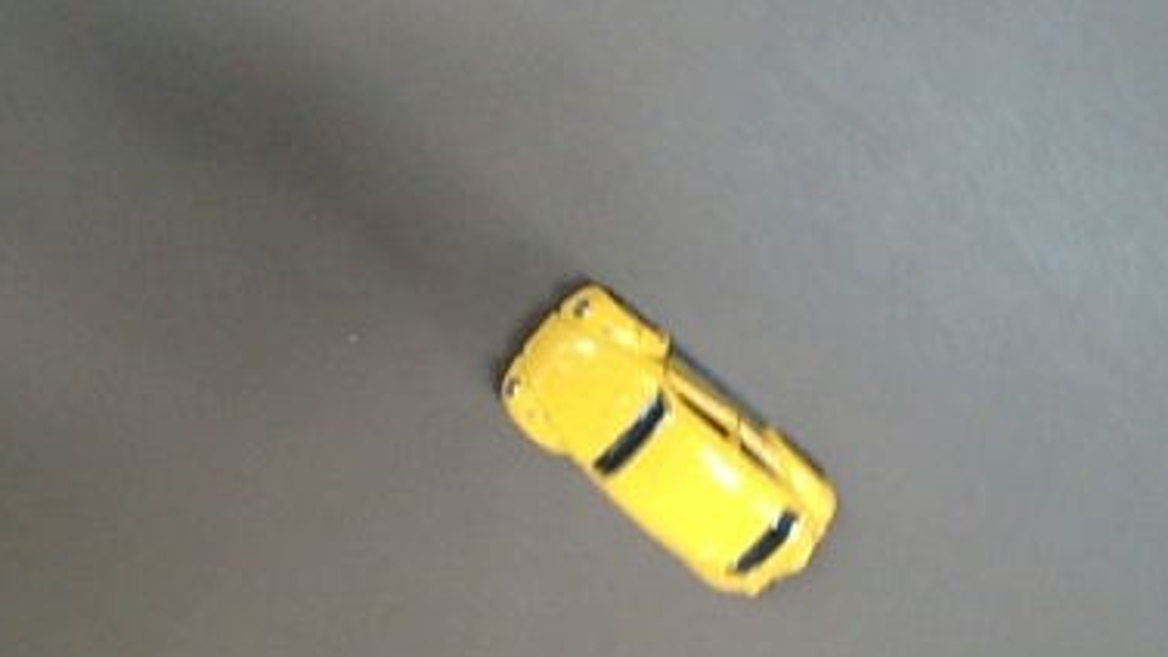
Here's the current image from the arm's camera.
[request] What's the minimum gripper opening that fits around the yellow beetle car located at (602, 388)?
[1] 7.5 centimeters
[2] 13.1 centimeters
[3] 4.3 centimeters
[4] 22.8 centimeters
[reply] 3
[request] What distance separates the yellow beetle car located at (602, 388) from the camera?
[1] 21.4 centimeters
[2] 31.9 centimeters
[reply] 2
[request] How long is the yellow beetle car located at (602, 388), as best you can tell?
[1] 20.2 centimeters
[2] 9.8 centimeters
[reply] 2
